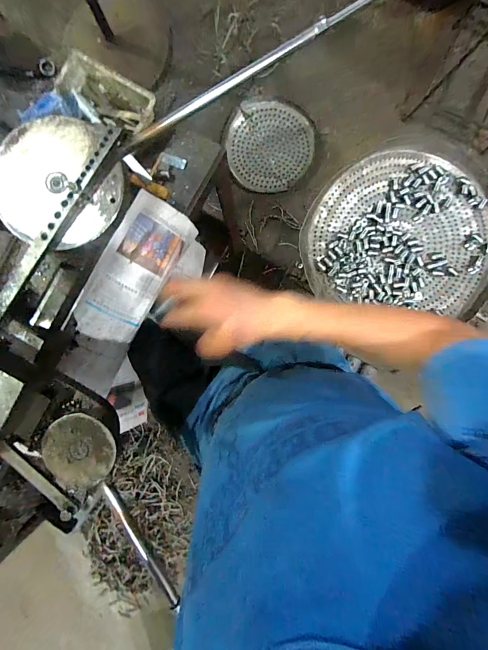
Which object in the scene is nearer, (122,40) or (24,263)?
(24,263)

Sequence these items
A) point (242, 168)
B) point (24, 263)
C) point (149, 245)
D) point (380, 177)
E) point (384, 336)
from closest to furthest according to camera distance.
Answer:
point (384, 336), point (24, 263), point (149, 245), point (380, 177), point (242, 168)

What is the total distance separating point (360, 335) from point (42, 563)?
1.954 meters

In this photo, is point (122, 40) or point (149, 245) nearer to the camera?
point (149, 245)

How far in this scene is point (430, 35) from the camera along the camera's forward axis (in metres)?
1.178

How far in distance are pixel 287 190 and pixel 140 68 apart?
864 millimetres

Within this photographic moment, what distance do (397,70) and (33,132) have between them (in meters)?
1.482

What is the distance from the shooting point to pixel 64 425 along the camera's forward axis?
1.284 feet

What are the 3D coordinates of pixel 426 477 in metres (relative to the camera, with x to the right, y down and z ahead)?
(0.111, 0.093, 0.178)

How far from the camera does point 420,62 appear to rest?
1224mm

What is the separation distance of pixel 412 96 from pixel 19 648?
305.9 cm

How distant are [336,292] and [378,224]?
0.532ft

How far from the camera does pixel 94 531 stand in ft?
3.863

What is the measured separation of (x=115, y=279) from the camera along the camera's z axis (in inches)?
20.77

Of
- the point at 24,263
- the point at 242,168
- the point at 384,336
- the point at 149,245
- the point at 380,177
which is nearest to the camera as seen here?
the point at 384,336

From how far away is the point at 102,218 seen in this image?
42.8 cm

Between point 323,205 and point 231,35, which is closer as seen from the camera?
point 323,205

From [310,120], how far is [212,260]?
738 mm

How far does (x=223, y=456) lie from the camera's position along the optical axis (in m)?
0.343

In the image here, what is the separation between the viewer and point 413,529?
0.524ft

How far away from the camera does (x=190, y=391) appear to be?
581 millimetres

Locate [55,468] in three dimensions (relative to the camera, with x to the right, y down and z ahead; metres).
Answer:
(-0.259, 0.199, 0.402)

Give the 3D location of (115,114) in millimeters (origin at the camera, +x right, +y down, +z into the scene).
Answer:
(-236, -387, 534)
